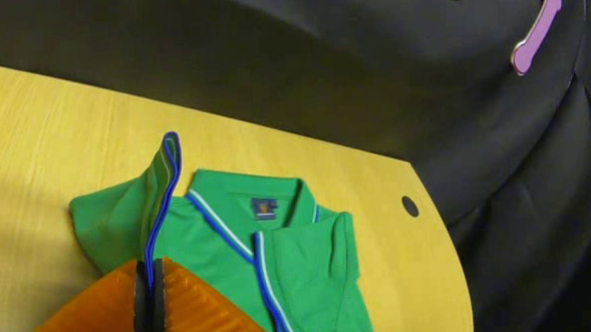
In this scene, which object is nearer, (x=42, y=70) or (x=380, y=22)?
(x=42, y=70)

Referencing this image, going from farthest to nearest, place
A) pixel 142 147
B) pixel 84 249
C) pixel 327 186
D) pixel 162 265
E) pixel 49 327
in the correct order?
pixel 327 186, pixel 142 147, pixel 84 249, pixel 162 265, pixel 49 327

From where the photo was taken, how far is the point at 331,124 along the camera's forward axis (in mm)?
496

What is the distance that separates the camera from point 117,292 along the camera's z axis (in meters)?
0.099

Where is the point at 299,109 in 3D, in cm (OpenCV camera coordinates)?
(0.7, -8.5, 43.6)

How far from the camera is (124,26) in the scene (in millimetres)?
239

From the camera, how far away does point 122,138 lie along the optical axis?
0.280m

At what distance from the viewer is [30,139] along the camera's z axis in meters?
0.208

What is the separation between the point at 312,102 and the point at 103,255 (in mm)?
340

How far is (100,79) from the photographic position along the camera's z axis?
278 mm

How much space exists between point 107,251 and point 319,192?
0.953 ft

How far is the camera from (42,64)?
0.230 meters

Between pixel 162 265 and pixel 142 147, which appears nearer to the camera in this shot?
pixel 162 265

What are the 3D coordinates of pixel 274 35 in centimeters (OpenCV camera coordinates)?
(-1.3, -15.3, 31.5)

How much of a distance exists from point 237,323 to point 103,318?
0.145 ft

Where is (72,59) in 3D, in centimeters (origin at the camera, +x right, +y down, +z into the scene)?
(-21.2, -12.1, 24.2)

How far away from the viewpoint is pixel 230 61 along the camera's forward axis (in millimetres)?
324

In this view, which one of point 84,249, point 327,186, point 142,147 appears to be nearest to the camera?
point 84,249

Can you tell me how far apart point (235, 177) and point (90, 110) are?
17.4 cm

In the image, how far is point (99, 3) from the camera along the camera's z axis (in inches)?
8.21

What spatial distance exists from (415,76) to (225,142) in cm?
33.1

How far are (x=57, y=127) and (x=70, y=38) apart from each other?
0.337 ft
